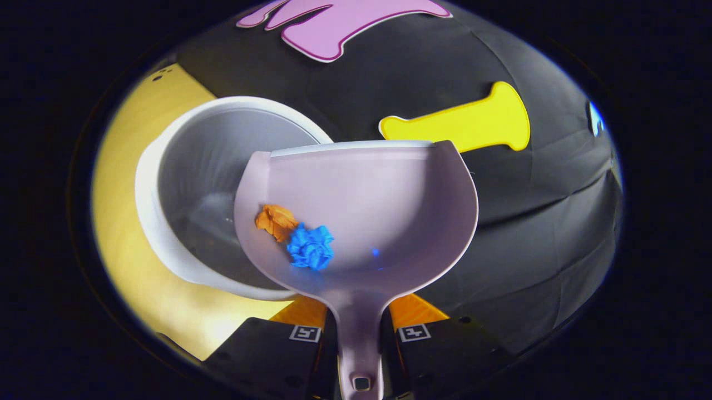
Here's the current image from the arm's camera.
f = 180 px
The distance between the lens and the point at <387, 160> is 162 mm.
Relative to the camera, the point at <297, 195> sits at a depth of 162 mm.
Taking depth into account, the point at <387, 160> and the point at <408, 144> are 29 mm apart.
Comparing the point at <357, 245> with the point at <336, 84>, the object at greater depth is the point at <336, 84>.
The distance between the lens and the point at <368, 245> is 150 mm.
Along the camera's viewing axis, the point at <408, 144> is 161 mm out.
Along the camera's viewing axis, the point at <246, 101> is 134 mm out.
